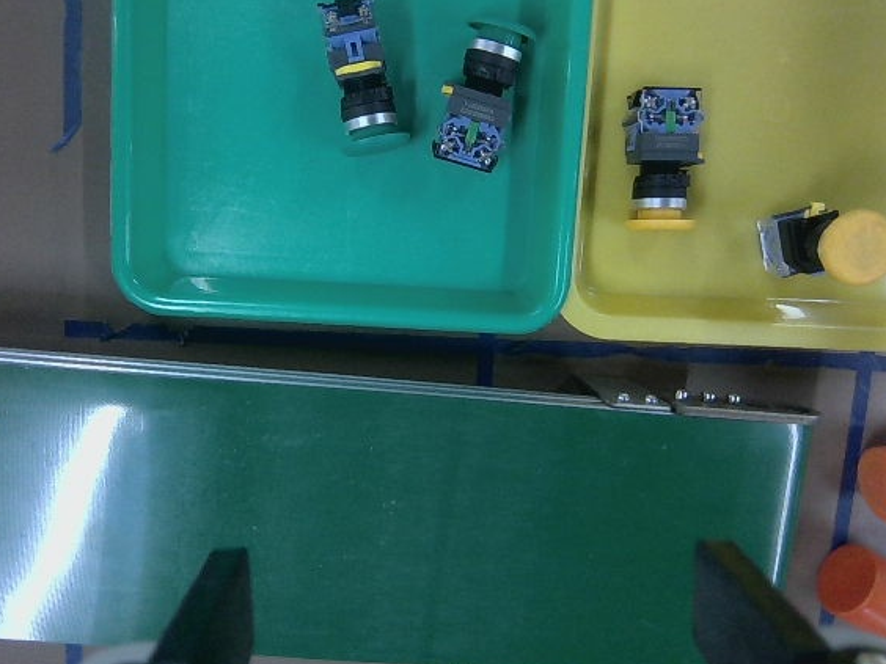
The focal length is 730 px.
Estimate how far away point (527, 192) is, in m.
0.420
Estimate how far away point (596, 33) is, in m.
0.415
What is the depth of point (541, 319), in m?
0.405
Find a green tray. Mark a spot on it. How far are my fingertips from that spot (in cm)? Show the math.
Where the fingertips would meet: pixel (466, 561), depth ≈ 16.0 cm
Green tray: pixel (247, 218), depth ≈ 41.9 cm
Forward = object depth - fingertip depth = 41.9 - 16.0 = 25.9 cm
Right of the fingertips ≈ -10.7 cm
Down from the fingertips ≈ -10.3 cm
Straight-line distance = sqrt(forward^2 + right^2 + down^2) = sqrt(25.9^2 + (-10.7)^2 + (-10.3)^2) = 29.9 cm
